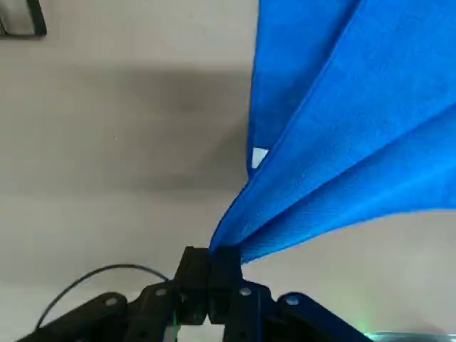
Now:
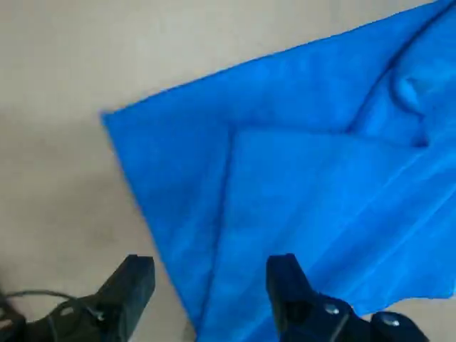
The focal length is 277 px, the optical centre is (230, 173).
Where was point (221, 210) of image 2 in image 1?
out of view
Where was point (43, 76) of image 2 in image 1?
out of view
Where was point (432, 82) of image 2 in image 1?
out of view
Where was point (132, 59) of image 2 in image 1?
out of view
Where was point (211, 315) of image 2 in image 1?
[273, 108]
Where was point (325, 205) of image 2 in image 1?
out of view
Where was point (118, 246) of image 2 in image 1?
out of view
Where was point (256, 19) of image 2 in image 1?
out of view
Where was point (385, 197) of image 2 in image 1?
out of view
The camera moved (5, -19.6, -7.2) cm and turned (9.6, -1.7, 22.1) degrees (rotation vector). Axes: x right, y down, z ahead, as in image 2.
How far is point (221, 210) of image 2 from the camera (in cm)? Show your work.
In image 1: out of view, so can't triangulate
Estimated depth ≈ 28.2 cm
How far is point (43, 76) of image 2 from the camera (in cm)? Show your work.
In image 1: out of view, so can't triangulate
Estimated depth ≈ 22.7 cm
